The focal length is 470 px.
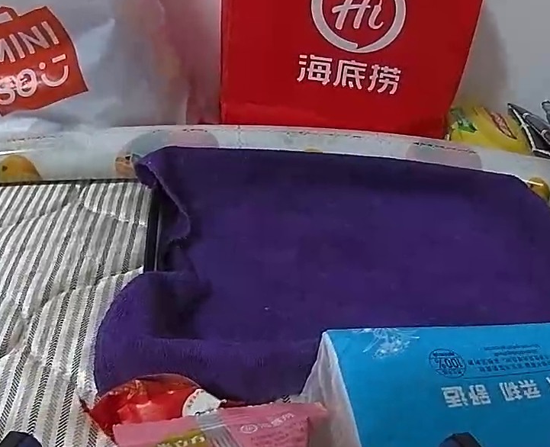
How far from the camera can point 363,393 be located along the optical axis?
0.528 ft

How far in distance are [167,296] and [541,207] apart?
0.344m

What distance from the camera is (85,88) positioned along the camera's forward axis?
352mm

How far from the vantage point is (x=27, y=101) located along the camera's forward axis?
0.345 metres

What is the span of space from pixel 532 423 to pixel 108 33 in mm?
369

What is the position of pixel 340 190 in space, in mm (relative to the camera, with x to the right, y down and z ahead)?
(54, -28, 384)

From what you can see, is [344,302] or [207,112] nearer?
[344,302]

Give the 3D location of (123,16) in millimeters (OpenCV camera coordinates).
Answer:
(-114, -168, 333)

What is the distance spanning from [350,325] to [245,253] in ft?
0.279

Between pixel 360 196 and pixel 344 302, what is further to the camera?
pixel 360 196

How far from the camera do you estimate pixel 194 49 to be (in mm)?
484

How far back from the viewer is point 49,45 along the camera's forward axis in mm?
327

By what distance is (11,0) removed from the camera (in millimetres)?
289

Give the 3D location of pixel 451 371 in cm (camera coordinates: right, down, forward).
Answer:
(7.1, 5.6, 17.1)

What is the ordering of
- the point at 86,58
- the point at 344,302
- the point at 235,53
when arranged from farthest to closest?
the point at 235,53
the point at 86,58
the point at 344,302

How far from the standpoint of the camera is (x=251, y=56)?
40.0 centimetres

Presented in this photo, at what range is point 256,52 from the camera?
398 millimetres

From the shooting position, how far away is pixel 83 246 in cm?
30.6

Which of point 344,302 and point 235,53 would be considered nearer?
point 344,302

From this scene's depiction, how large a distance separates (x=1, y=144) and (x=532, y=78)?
617mm

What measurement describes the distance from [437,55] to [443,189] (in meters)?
0.128

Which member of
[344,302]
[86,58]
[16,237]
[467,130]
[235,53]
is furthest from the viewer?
[467,130]

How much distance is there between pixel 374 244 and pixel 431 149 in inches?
5.11
